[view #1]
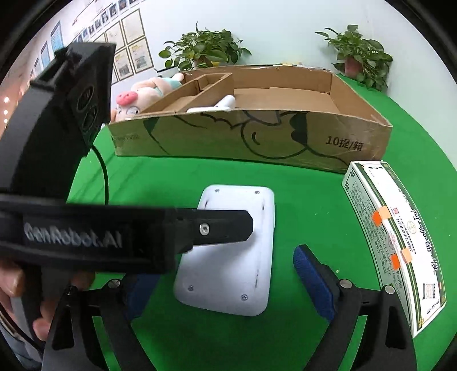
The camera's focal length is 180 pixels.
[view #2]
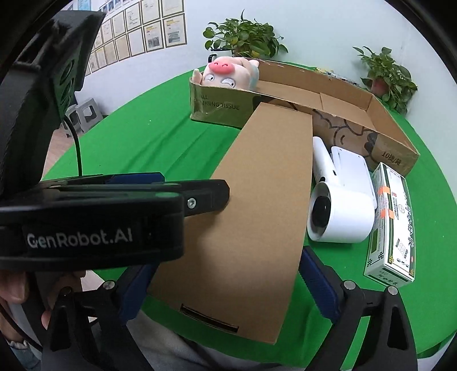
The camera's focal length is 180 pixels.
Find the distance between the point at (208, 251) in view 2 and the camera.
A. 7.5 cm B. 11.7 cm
B.
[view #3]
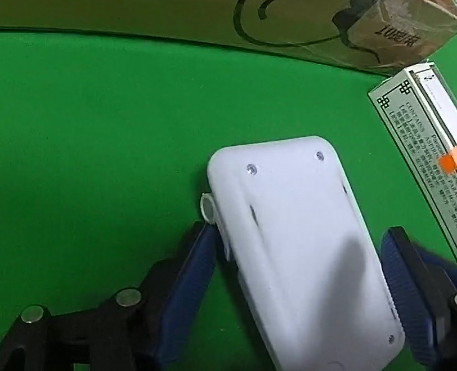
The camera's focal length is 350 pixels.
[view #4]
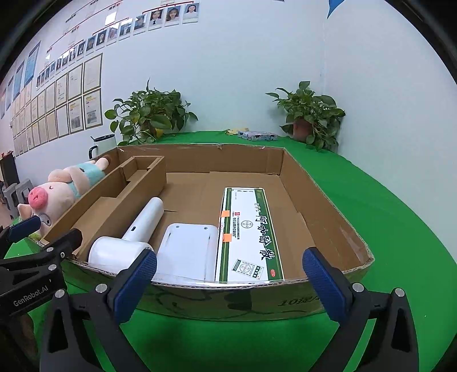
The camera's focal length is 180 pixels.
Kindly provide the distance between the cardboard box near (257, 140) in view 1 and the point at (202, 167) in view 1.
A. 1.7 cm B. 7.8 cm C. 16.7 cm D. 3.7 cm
B.
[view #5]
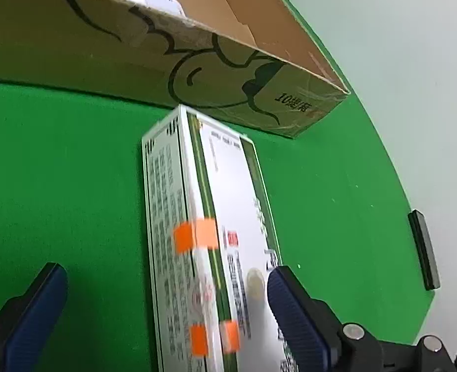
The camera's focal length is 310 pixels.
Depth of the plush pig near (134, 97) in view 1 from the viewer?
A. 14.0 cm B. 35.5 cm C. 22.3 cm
C.
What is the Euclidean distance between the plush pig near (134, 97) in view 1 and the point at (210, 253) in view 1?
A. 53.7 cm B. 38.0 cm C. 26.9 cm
C.
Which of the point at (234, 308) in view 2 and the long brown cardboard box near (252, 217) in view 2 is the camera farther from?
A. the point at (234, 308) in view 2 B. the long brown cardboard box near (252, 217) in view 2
B.
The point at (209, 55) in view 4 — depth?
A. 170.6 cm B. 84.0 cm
B.
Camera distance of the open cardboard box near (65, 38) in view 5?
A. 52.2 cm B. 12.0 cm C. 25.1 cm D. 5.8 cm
B.
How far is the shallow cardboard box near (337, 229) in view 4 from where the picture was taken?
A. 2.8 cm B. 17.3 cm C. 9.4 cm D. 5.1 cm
B.
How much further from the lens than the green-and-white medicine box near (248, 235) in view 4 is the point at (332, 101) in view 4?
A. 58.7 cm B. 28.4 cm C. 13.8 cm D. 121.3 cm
A.
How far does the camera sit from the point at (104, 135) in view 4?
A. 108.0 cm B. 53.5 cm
A.
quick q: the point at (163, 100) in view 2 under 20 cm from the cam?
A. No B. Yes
A.
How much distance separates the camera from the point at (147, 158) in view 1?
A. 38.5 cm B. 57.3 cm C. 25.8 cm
C.
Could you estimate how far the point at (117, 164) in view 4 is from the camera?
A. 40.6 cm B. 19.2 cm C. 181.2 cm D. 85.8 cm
A.
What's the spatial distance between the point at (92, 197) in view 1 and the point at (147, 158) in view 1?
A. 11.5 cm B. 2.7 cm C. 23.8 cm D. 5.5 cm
A.
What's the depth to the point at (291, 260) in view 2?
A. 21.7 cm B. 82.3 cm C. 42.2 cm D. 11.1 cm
D.
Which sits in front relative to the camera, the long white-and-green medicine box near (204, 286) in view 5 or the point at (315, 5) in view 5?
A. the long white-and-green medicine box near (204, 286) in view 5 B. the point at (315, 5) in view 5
A.
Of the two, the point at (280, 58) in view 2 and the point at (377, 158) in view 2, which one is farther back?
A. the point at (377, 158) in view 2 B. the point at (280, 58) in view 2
B.
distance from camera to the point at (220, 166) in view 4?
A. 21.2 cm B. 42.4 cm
B.
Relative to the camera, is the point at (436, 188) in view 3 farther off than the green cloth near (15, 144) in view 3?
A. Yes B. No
A.
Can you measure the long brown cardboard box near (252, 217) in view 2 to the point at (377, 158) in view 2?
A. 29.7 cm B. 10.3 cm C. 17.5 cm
A.
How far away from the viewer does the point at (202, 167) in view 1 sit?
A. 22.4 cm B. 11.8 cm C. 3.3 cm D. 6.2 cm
A.
